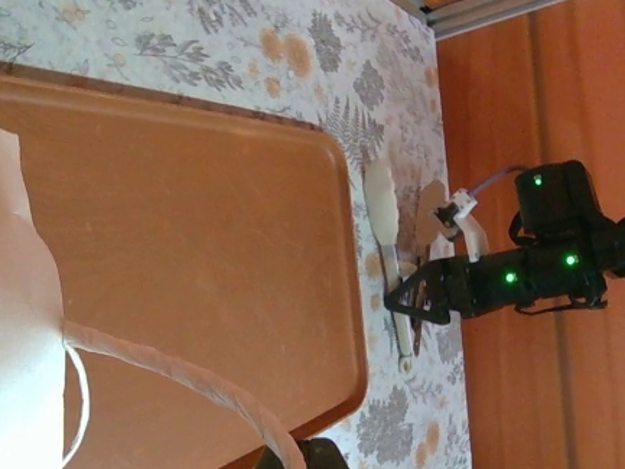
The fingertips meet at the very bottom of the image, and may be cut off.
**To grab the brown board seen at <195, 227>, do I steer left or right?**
left

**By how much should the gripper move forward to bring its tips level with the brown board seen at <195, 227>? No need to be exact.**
roughly 31 cm

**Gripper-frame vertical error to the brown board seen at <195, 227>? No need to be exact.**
down by 8 cm

